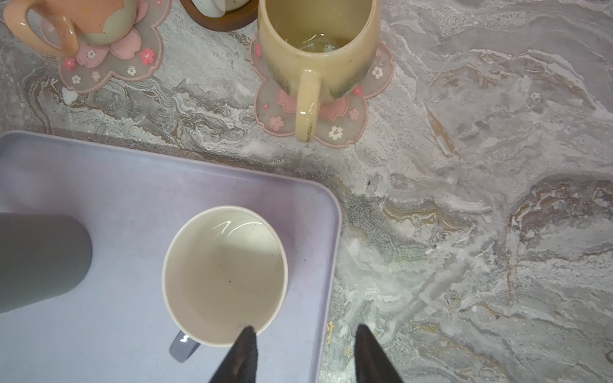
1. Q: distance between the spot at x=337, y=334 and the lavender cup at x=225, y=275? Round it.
roughly 0.12 metres
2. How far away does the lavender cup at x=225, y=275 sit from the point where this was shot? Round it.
roughly 0.25 metres
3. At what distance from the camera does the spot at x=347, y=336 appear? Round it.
roughly 0.25 metres
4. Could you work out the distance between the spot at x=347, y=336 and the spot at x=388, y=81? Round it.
roughly 0.24 metres
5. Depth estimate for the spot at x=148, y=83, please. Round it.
roughly 0.29 metres
